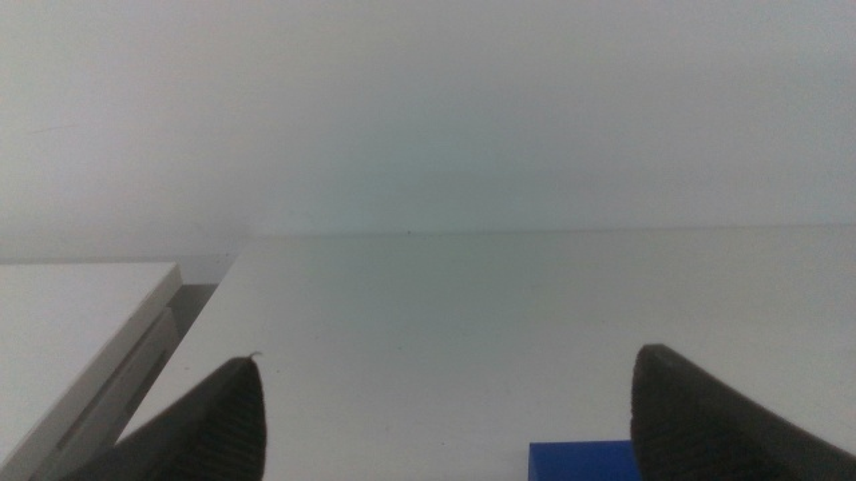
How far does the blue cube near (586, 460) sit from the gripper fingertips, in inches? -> It measures 8.3 in.
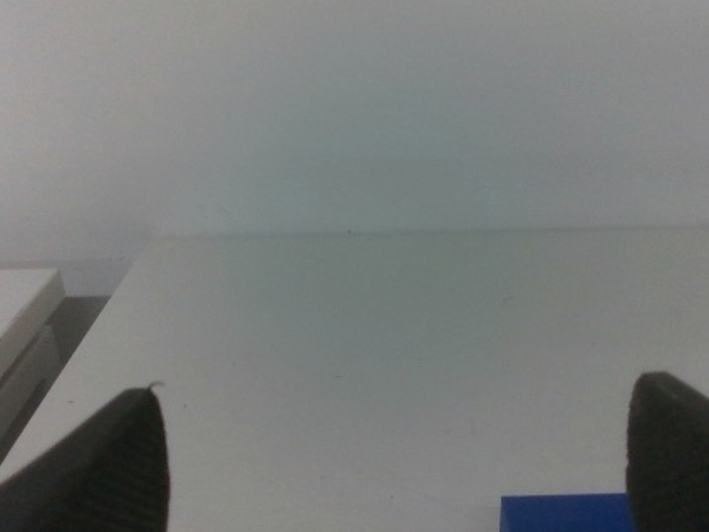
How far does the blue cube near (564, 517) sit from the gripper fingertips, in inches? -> It measures 8.2 in.
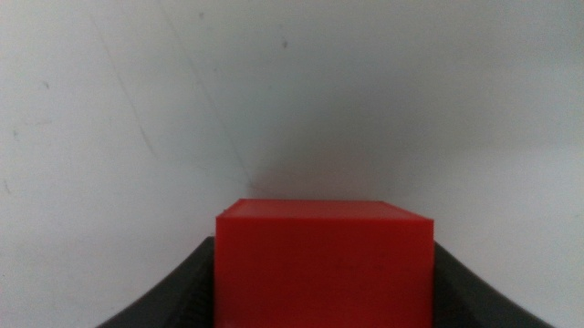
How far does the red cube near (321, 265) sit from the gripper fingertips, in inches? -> It measures 0.7 in.
